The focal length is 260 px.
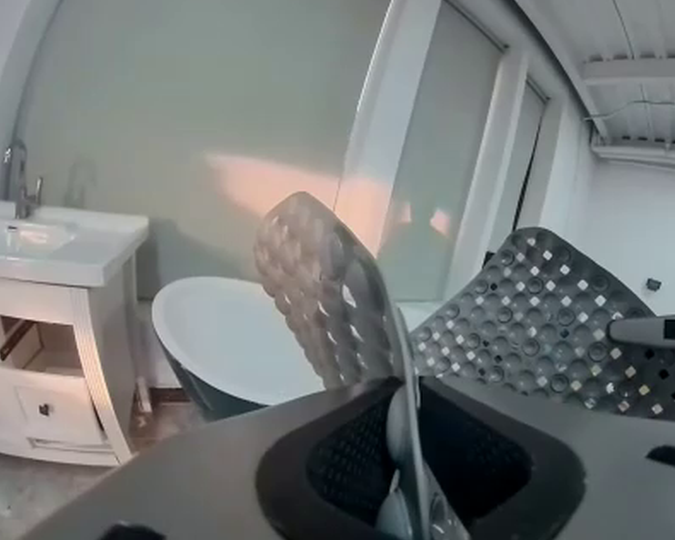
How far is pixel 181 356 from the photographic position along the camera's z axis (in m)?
0.529

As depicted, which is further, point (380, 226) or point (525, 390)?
point (380, 226)

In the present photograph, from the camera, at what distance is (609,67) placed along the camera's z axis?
101.0 centimetres

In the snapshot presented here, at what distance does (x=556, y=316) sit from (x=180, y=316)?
0.874 m

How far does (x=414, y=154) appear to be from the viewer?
1.423m

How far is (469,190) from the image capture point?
1.686 m

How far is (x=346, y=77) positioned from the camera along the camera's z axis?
1.126 meters

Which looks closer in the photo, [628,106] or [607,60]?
[607,60]

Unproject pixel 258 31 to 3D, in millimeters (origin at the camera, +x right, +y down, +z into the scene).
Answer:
(-423, -1038, 911)

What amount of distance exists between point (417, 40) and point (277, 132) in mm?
894

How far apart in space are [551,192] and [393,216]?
1771 mm

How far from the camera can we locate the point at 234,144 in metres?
1.076

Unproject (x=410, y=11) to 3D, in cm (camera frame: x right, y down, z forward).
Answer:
(29.5, -137.3, 94.7)

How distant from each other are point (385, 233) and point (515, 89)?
1.495 m

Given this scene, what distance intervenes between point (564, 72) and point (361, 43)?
217.6 cm

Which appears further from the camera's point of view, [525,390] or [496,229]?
[496,229]

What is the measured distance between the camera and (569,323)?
0.691 feet

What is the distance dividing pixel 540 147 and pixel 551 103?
517mm

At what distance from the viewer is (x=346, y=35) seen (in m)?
1.035

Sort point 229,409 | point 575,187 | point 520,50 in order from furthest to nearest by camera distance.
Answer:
point 575,187, point 520,50, point 229,409

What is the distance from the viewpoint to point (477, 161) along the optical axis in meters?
1.620

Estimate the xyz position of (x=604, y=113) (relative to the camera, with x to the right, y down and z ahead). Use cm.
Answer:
(293.3, -180.6, 159.6)

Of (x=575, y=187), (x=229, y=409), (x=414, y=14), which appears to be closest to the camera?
(x=229, y=409)
